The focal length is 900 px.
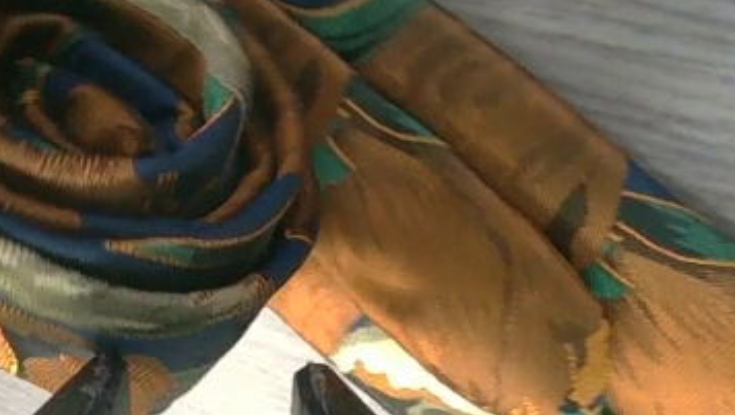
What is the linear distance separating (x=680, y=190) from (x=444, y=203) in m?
0.035

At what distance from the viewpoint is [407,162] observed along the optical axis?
14.1 centimetres

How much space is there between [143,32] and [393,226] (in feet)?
0.161

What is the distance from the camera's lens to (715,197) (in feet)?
0.467

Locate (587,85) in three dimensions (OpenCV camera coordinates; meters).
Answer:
(0.032, -0.018, 0.140)

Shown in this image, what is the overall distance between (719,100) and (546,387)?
0.049m

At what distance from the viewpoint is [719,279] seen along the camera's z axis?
14.1cm

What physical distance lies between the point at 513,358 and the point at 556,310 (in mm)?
10

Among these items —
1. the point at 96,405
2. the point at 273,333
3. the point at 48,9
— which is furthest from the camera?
the point at 273,333

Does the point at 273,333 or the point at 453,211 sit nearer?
the point at 453,211

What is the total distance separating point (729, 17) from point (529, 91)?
0.027 m

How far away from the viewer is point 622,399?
151 mm

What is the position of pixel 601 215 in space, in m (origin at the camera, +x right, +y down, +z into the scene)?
(0.035, 0.002, 0.142)

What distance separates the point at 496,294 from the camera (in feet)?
0.471

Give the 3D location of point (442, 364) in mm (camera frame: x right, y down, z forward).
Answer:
(12, 26, 149)

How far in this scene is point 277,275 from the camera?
0.134 metres

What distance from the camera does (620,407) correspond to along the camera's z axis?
15.3cm

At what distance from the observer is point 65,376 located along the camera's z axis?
131 mm

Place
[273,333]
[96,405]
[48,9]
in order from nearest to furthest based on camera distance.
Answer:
[96,405], [48,9], [273,333]

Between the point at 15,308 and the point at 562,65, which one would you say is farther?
the point at 562,65

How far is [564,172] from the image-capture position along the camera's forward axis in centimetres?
14.1

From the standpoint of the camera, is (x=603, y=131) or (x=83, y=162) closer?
(x=83, y=162)

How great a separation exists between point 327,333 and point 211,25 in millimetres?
59
